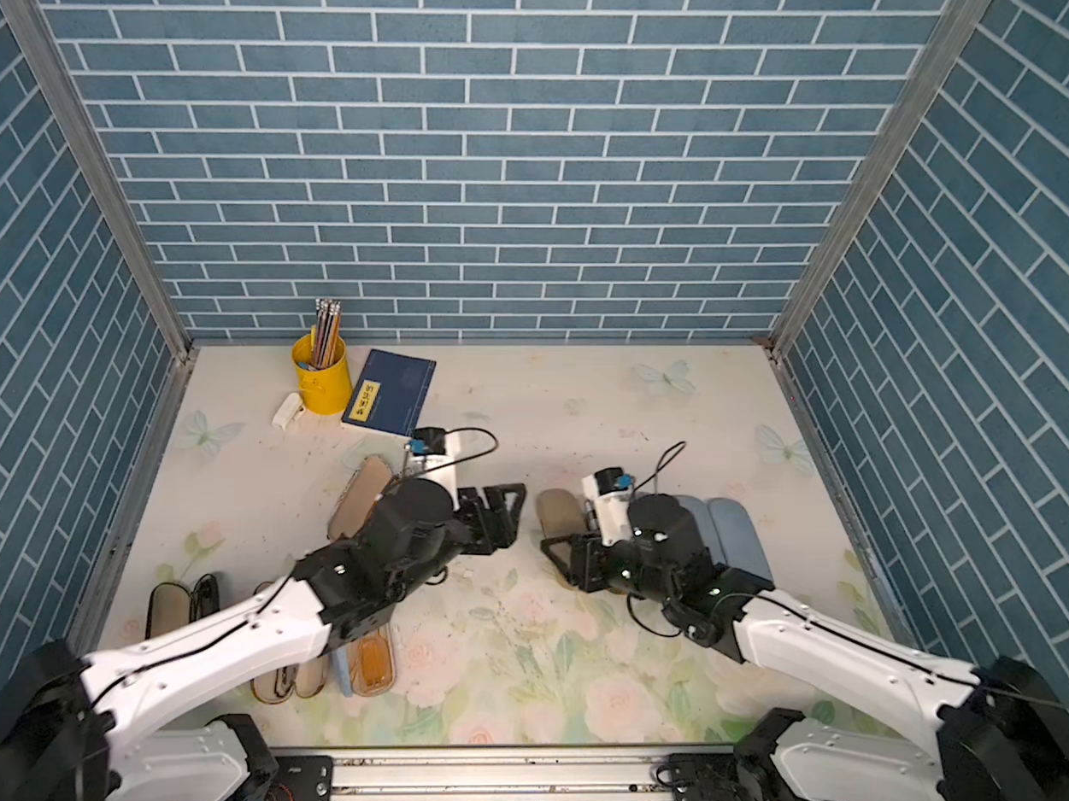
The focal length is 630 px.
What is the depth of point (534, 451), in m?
1.082
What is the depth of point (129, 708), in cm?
42.9
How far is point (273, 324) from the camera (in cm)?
122.9
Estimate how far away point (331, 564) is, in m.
0.582
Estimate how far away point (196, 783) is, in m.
0.579
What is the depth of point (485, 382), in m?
1.171
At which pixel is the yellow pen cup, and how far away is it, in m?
(324, 392), 1.064 m
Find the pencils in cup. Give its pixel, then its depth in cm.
(327, 311), 104.3 cm
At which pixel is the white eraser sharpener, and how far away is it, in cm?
(290, 412), 108.8 cm
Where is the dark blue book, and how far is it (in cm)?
(389, 394), 113.5 cm
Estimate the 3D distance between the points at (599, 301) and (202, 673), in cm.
94.1
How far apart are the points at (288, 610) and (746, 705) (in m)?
0.625
